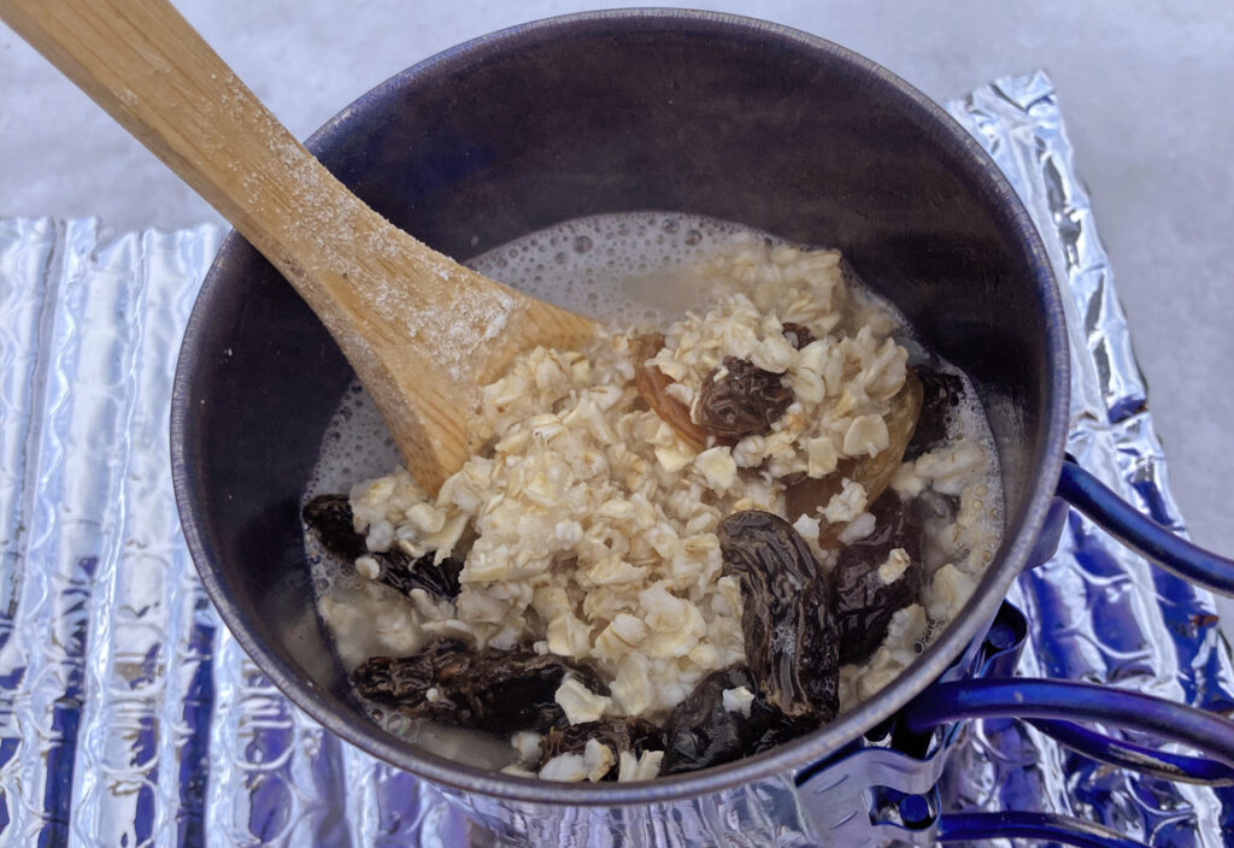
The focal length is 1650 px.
The 3D distance between the dark prune at (x=472, y=685) and the cooked oatmeal at (x=662, y=507) comes to 3.0 centimeters.
The estimated length of the dark prune at (x=472, y=685) is 2.7 centimeters.
The camera sees the cooked oatmeal at (x=662, y=507) at a depth of 18.8 centimeters.
